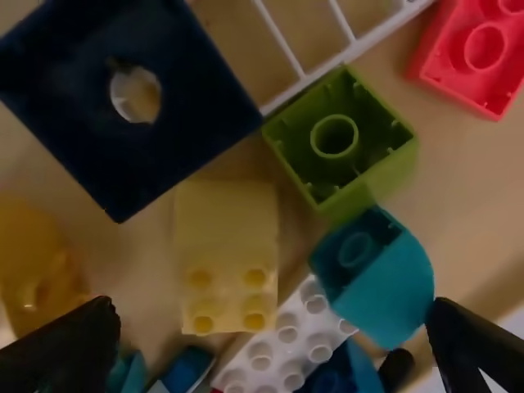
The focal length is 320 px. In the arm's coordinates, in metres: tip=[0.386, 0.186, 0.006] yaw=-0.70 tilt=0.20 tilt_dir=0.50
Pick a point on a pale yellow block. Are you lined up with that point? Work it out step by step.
Pale yellow block: at (227, 255)
Spot straight below the gripper: (268, 300)
Gap right in the image ≈ -0.013 m
Gap up in the image ≈ 0.017 m
Image right, in the arm's axes = (cos(yaw), sin(yaw)) = (cos(-0.70), sin(-0.70)) = (0.765, -0.644)
Image up, in the arm's axes = (-sin(yaw), cos(yaw)) = (0.644, 0.765)
Move = gap right · image right + gap up · image up = -0.013 · (0.765, -0.644) + 0.017 · (0.644, 0.765) = (0.001, 0.021) m
Goal = tip + move = (0.386, 0.186) + (0.001, 0.021) = (0.387, 0.207) m
Distance to move = √(0.001² + 0.021²) = 0.021 m
Lined up (within 0.02 m)? 0.021 ≥ 0.02, so no
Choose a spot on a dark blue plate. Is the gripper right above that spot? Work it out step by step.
Dark blue plate: at (164, 172)
Spot straight below the gripper: (268, 300)
Gap right in the image ≈ -0.020 m
Gap up in the image ≈ 0.049 m
Image right, in the arm's axes = (cos(yaw), sin(yaw)) = (cos(-0.70), sin(-0.70)) = (0.765, -0.644)
Image up, in the arm's axes = (-sin(yaw), cos(yaw)) = (0.644, 0.765)
Move = gap right · image right + gap up · image up = -0.020 · (0.765, -0.644) + 0.049 · (0.644, 0.765) = (0.016, 0.050) m
Goal = tip + move = (0.386, 0.186) + (0.016, 0.050) = (0.402, 0.236) m
Distance to move = √(0.016² + 0.050²) = 0.052 m
Lined up (within 0.02 m)? 0.052 ≥ 0.02, so no
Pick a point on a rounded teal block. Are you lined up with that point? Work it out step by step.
Rounded teal block: at (381, 282)
Spot straight below the gripper: (268, 300)
Gap right in the image ≈ 0.033 m
Gap up in the image ≈ 0.009 m
Image right, in the arm's axes = (cos(yaw), sin(yaw)) = (cos(-0.70), sin(-0.70)) = (0.765, -0.644)
Image up, in the arm's axes = (-sin(yaw), cos(yaw)) = (0.644, 0.765)
Move = gap right · image right + gap up · image up = 0.033 · (0.765, -0.644) + 0.009 · (0.644, 0.765) = (0.031, -0.014) m
Goal = tip + move = (0.386, 0.186) + (0.031, -0.014) = (0.417, 0.172) m
Distance to move = √(0.031² + (-0.014)²) = 0.034 m
Lined up (within 0.02 m)? 0.034 ≥ 0.02, so no
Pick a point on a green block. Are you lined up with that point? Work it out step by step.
Green block: at (340, 139)
Spot straight below the gripper: (268, 300)
Gap right in the image ≈ 0.022 m
Gap up in the image ≈ 0.050 m
Image right, in the arm's axes = (cos(yaw), sin(yaw)) = (cos(-0.70), sin(-0.70)) = (0.765, -0.644)
Image up, in the arm's axes = (-sin(yaw), cos(yaw)) = (0.644, 0.765)
Move = gap right · image right + gap up · image up = 0.022 · (0.765, -0.644) + 0.050 · (0.644, 0.765) = (0.049, 0.024) m
Goal = tip + move = (0.386, 0.186) + (0.049, 0.024) = (0.435, 0.210) m
Distance to move = √(0.049² + 0.024²) = 0.055 m
Lined up (within 0.02 m)? 0.055 ≥ 0.02, so no
